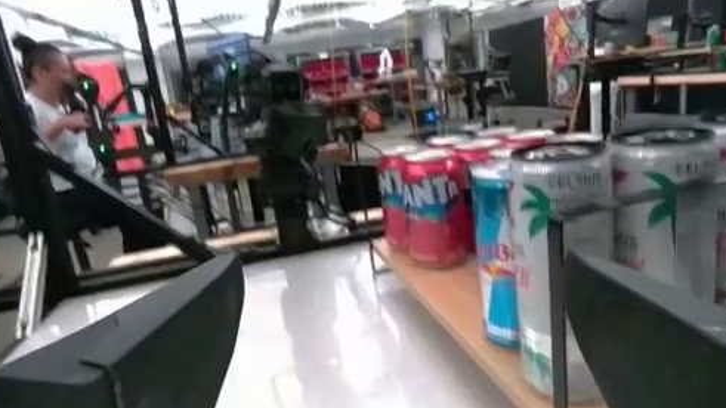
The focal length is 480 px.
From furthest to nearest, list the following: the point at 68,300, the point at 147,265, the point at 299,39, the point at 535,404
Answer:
the point at 299,39, the point at 147,265, the point at 68,300, the point at 535,404

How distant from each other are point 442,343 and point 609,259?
0.23 meters

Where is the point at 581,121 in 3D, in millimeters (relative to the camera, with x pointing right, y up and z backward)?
(2064, 774, -4516)

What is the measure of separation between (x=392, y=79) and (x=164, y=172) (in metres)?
2.95

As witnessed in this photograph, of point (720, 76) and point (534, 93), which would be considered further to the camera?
point (534, 93)

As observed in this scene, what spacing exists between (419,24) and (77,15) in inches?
117.81

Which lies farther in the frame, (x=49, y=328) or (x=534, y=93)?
(x=534, y=93)

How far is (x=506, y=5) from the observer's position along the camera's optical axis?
461.5 centimetres

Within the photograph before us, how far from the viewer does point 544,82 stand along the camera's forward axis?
4.74m

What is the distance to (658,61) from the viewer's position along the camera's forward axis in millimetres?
3656

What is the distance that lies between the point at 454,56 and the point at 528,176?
15.365 feet

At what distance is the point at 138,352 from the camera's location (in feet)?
0.20

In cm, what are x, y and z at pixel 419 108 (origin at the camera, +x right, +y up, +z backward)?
(55.6, 94.4, -474.8)

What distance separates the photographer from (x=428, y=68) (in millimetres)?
4651

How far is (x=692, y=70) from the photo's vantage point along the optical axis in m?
3.35

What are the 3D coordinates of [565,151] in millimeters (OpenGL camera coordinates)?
(115, 30, -273)

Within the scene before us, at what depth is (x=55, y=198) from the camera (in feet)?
2.30

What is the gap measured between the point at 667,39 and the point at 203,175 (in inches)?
146.06

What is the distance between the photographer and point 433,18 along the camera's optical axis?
455.2cm

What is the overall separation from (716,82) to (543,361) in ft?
11.91

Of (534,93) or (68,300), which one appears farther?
(534,93)

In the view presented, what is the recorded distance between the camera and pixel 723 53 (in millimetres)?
3227

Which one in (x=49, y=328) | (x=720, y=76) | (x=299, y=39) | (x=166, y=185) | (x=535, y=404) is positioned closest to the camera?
(x=535, y=404)
